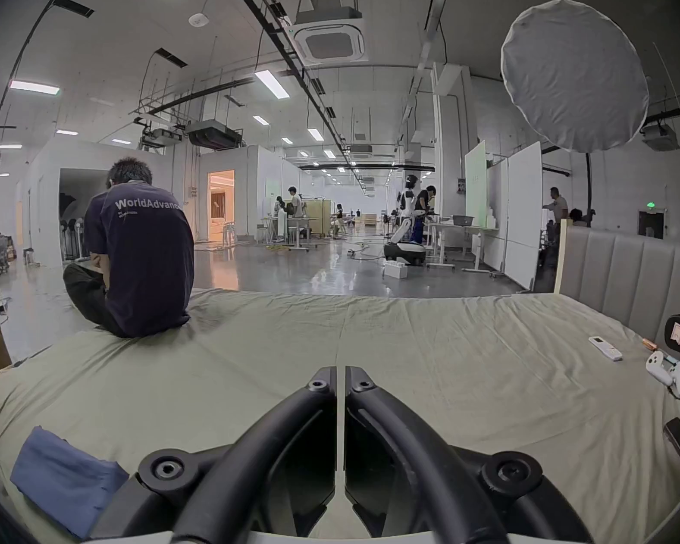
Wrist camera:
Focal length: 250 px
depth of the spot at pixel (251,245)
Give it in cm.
629.6 cm
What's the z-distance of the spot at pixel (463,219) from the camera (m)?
3.514 m
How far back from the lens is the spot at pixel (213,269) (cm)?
391.8 cm
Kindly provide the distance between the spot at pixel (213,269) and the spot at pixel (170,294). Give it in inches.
143.8 in
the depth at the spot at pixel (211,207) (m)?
7.000 m
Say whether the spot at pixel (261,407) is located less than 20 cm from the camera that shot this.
No
